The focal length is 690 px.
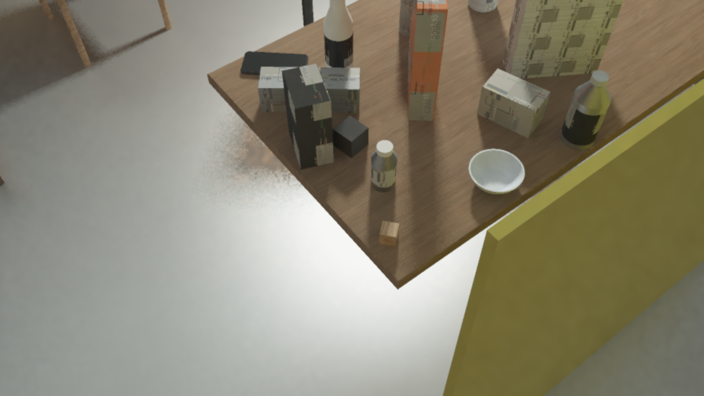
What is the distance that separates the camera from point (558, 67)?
1.490 metres

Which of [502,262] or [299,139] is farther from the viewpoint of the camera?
[299,139]

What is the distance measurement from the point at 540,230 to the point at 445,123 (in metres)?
0.551

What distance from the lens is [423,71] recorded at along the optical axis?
1325 mm

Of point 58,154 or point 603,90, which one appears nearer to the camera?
point 603,90

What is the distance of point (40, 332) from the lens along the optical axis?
215.3 centimetres

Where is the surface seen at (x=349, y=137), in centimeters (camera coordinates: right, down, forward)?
(-0.5, -11.8, 134.3)

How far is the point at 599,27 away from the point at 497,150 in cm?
34.5

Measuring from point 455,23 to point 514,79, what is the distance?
0.293m

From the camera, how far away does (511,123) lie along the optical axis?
4.604 feet

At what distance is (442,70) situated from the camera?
152.4 cm

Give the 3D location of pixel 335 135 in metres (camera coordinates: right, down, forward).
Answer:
(-0.032, -0.123, 1.362)

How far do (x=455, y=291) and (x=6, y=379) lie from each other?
1.392 meters

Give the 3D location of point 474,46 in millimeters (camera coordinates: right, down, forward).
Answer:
(277, -342, 1569)

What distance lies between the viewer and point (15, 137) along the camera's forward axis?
8.649 feet

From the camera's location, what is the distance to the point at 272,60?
1534mm

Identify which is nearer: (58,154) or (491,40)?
(491,40)

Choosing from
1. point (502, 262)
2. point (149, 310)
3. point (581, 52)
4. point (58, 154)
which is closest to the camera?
point (502, 262)

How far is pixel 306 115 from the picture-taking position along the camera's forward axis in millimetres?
1242

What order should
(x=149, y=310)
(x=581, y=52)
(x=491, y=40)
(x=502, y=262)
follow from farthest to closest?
1. (x=149, y=310)
2. (x=491, y=40)
3. (x=581, y=52)
4. (x=502, y=262)

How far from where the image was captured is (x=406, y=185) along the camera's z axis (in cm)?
133.5

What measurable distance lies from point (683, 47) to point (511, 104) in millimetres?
499

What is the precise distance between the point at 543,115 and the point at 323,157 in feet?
1.520
